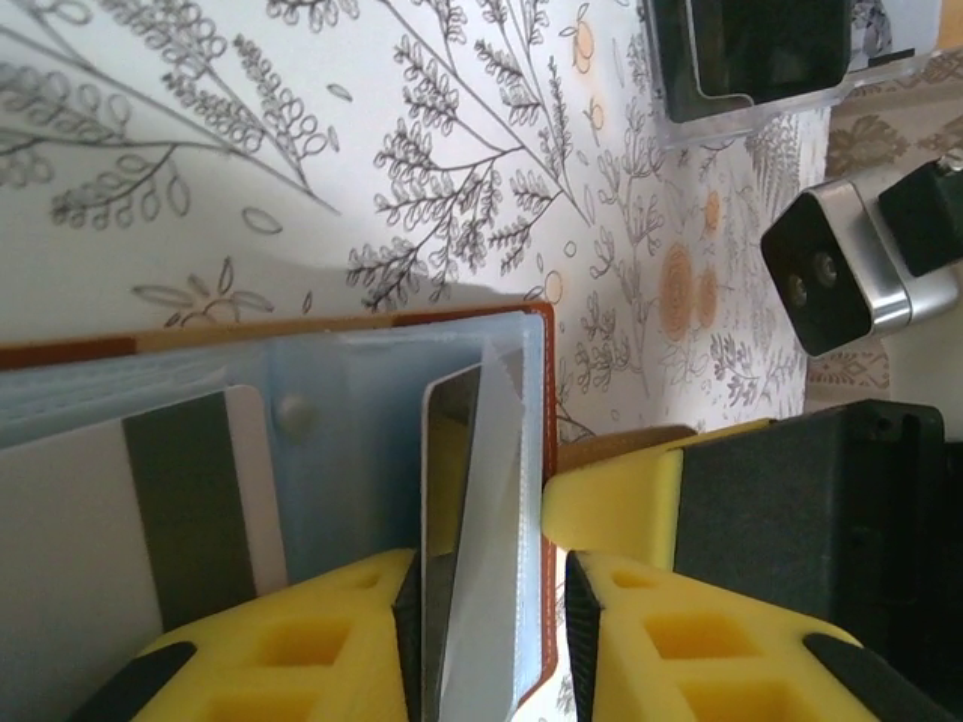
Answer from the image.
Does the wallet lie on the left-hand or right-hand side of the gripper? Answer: left
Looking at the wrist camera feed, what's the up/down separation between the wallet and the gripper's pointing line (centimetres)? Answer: up: 2.7 centimetres
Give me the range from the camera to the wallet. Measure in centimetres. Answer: 7.3 centimetres
